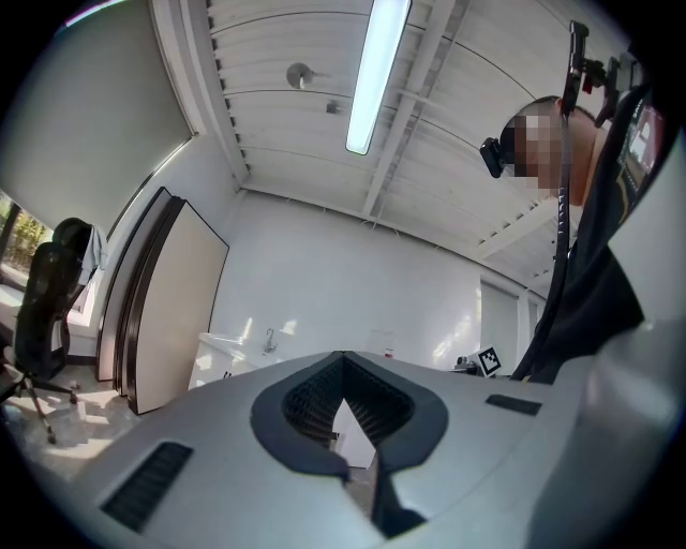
1. Depth of pixel (264, 219) from the viewer (feet)?
7.0ft
2. Depth estimate for pixel (327, 143), please. In feet, please.
4.8ft
3. What is the direct line distance between pixel (408, 270) and pixel (264, 219) (feet)?
7.1ft
4. which is deeper pixel (199, 226) or pixel (440, 139)
pixel (199, 226)
5. Compute the norm of the vector from pixel (233, 300) to pixel (307, 350). In feet, please.
3.4ft
6. How far from pixel (199, 226) is pixel (327, 143) (feet)?
5.3ft
7. Depth estimate for pixel (307, 350), please. In feet, please.
5.4ft
